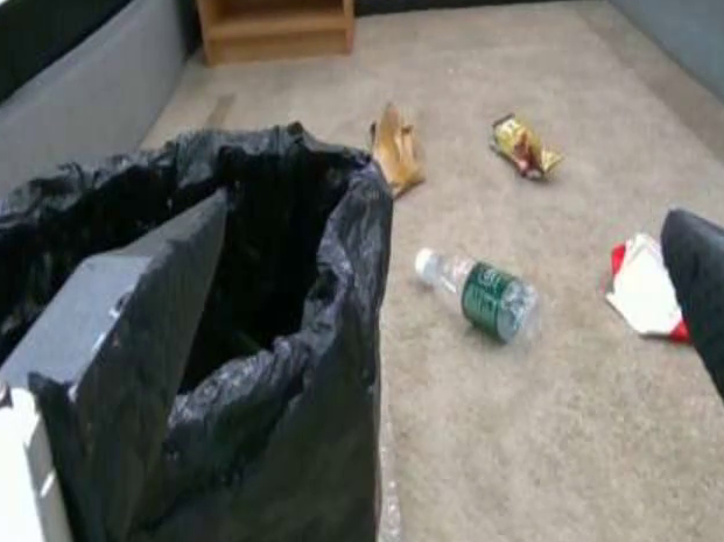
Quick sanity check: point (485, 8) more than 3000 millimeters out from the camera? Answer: no
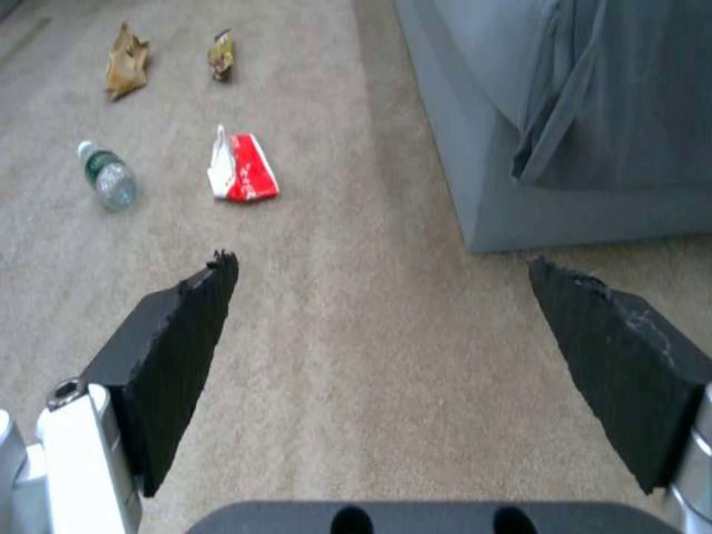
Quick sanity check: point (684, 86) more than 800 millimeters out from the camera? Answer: no
